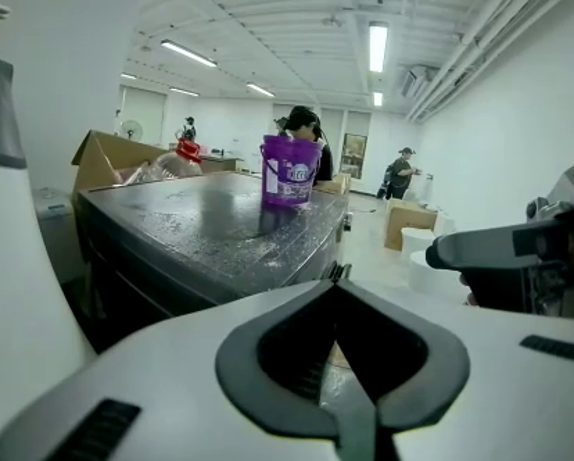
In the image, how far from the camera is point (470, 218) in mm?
1786

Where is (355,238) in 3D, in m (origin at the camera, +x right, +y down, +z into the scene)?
(1.032, 0.140, 3.111)

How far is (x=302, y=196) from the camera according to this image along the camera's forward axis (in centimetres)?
54.6

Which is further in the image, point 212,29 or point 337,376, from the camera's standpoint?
point 212,29

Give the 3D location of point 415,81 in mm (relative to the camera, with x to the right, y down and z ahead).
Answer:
(2024, -2377, 2402)

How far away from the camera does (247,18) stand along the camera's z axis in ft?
6.391

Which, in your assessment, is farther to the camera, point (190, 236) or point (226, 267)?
point (190, 236)

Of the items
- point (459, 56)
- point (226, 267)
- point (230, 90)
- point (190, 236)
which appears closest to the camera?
point (226, 267)

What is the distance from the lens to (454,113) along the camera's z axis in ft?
7.606

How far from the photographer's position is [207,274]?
0.828 ft

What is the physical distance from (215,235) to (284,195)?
236 millimetres

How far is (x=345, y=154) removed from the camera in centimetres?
451.4

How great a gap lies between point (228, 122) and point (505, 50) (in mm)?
5500

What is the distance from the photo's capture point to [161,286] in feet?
0.993

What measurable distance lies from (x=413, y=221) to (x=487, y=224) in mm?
1166

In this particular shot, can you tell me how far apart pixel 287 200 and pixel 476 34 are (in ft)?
6.971

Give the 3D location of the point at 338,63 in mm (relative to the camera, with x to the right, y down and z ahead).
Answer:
(822, -2957, 2888)

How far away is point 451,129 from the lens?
2.453 meters

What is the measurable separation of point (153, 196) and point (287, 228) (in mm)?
326

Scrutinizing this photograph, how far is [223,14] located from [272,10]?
2.283ft

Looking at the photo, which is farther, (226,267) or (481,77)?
(481,77)

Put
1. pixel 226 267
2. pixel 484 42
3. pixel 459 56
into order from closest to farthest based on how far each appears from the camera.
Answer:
1. pixel 226 267
2. pixel 484 42
3. pixel 459 56

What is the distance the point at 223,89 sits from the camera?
4.369 m
